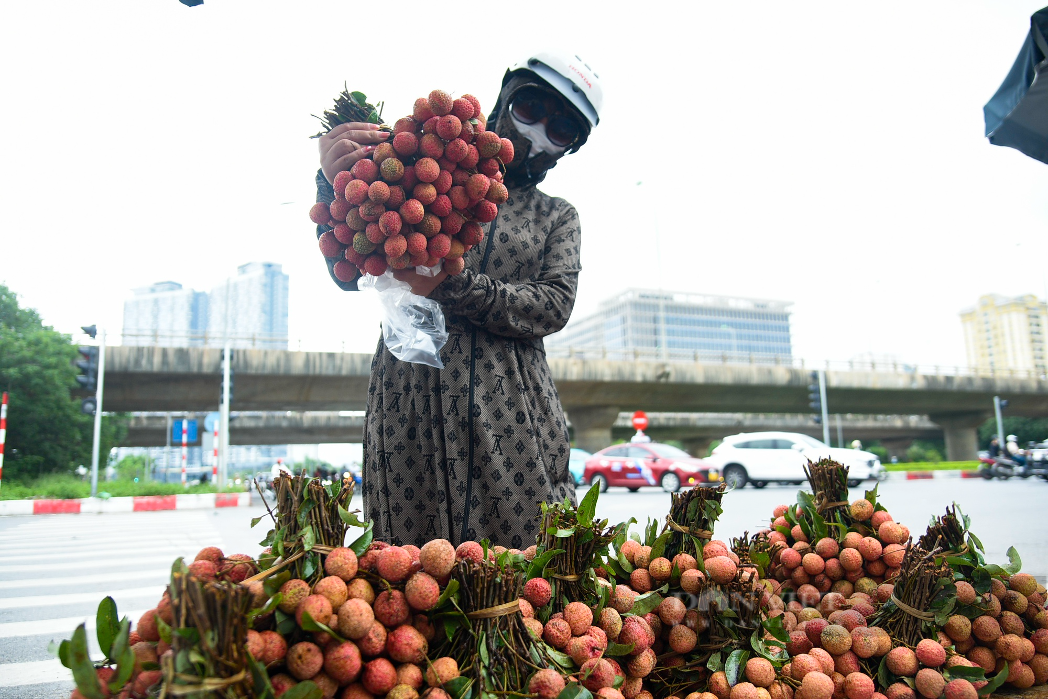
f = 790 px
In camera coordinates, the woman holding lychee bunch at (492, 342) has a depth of 164 centimetres.
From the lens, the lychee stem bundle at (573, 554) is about 128 centimetres away.
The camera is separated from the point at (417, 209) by 137 centimetres.
